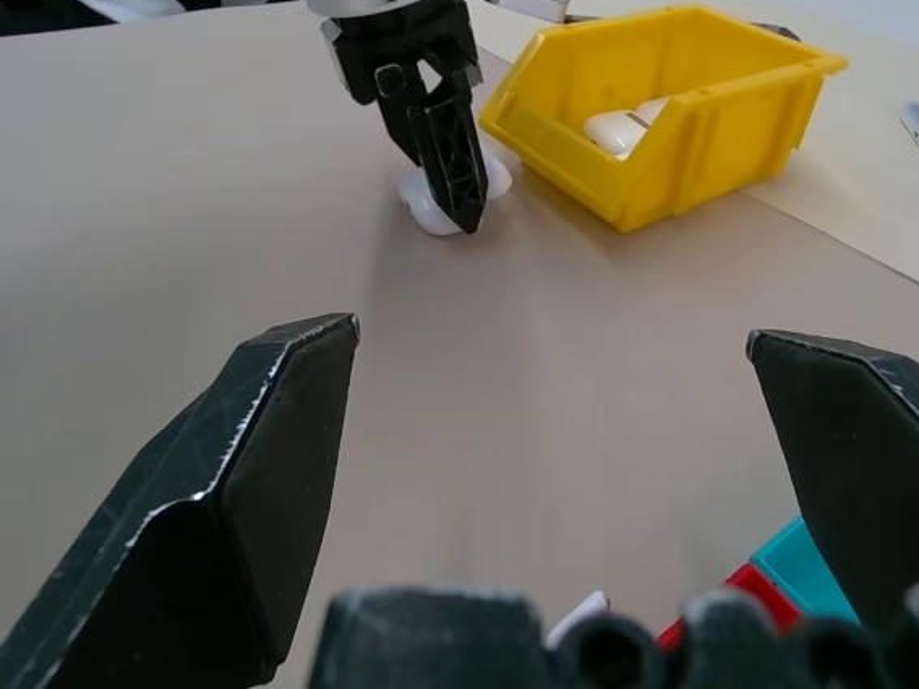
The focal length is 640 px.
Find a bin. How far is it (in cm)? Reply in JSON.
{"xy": [739, 81], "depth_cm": 32.7}
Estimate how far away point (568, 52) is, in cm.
37.8
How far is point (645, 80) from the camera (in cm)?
42.9
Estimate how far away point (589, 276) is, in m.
0.314
